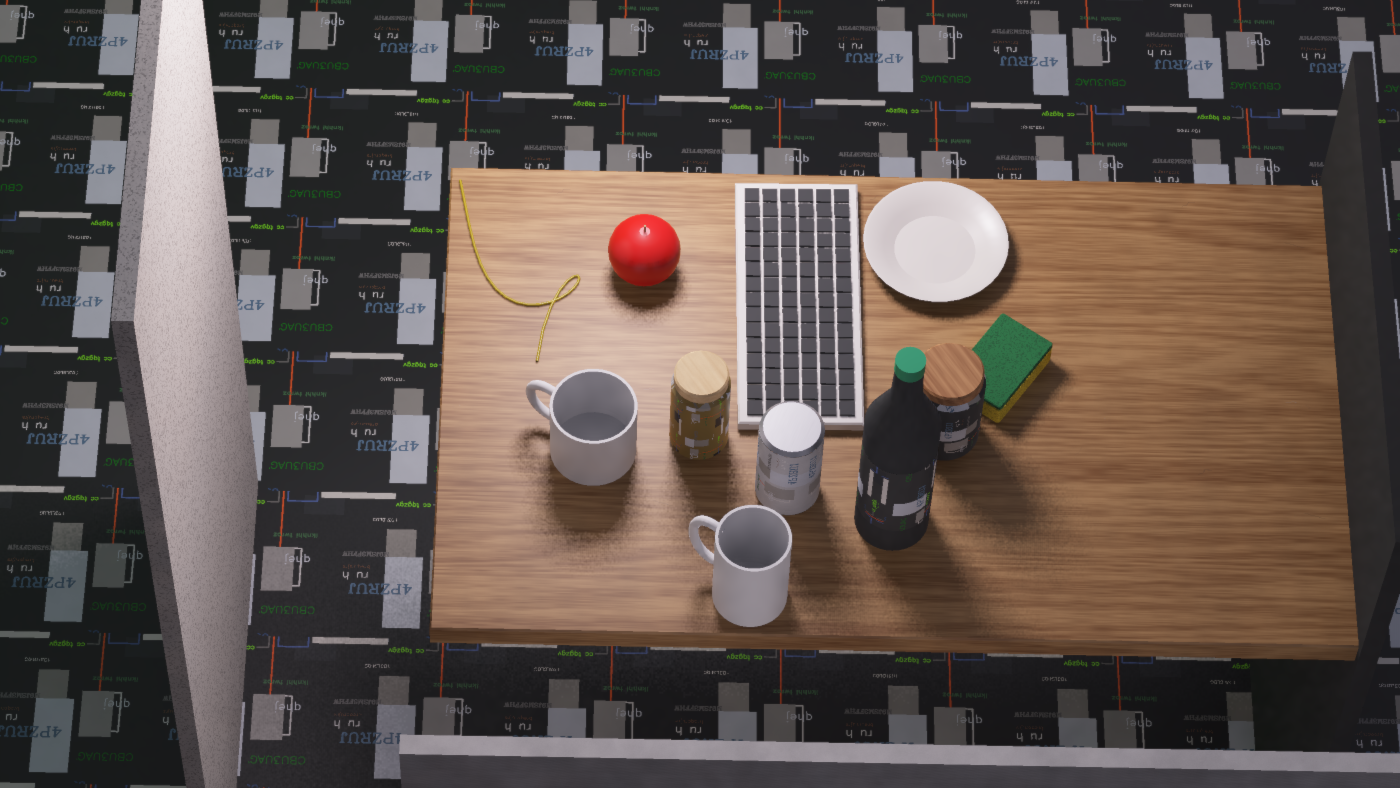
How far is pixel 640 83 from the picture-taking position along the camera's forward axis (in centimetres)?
562.0

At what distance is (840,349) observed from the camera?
180.35 inches

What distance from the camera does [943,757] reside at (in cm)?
406.7

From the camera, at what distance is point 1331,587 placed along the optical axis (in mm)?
4464

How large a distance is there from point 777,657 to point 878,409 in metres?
0.924

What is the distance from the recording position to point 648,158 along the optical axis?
18.235ft

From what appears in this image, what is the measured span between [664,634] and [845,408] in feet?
1.042

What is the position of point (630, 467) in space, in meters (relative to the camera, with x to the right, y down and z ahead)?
(-0.071, 0.075, 4.518)

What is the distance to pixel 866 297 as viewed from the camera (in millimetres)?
4636

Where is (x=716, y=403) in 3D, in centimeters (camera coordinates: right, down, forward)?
(1.7, 1.0, 443.7)

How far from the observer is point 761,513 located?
4.375 meters

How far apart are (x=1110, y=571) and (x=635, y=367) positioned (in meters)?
0.538

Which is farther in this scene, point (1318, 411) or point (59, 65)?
point (59, 65)

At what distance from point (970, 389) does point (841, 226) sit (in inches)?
12.18

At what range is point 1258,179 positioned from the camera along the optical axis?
18.257 feet

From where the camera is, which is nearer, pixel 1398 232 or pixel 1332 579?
pixel 1332 579

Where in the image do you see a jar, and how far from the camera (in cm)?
(955, 396), 443.2 cm

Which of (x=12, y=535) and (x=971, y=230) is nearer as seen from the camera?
(x=971, y=230)
